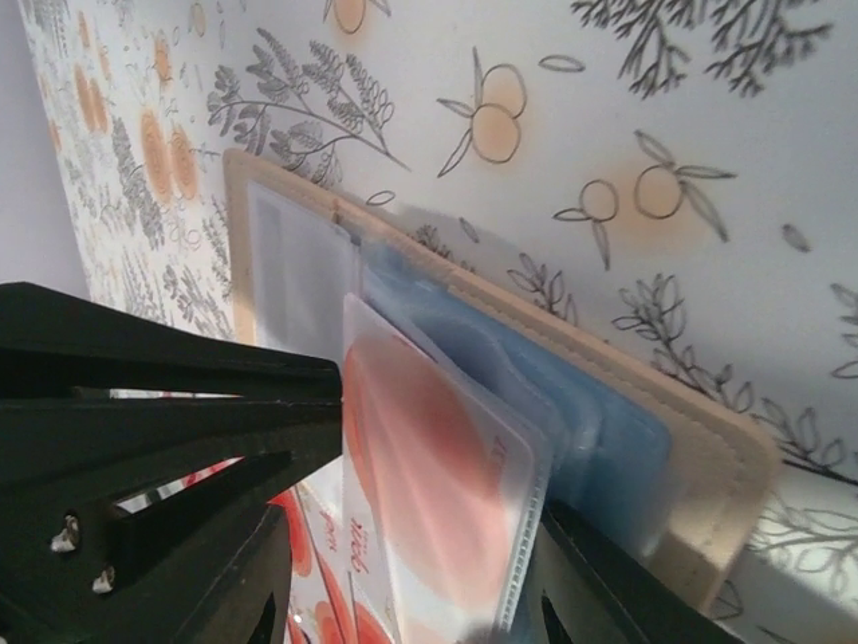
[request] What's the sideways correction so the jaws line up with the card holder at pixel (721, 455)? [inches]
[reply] right 1.6
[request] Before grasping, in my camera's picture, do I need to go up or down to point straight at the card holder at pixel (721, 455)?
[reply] up
